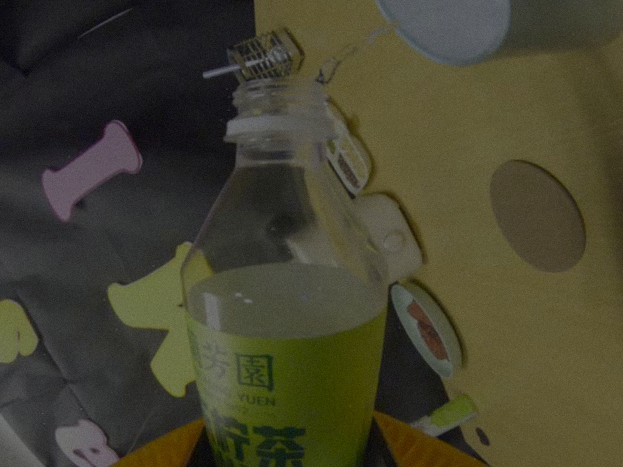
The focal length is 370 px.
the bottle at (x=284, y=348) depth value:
3.5 inches
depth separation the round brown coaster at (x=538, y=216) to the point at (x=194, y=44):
17.4 inches
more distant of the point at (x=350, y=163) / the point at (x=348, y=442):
The point at (x=350, y=163)
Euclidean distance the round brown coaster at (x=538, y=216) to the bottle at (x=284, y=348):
11.9 inches
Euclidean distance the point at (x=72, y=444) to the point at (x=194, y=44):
52.6 inches
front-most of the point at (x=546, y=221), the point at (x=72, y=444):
The point at (x=546, y=221)
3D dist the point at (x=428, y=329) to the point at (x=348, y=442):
23.5 inches
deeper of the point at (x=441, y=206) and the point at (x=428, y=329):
The point at (x=428, y=329)
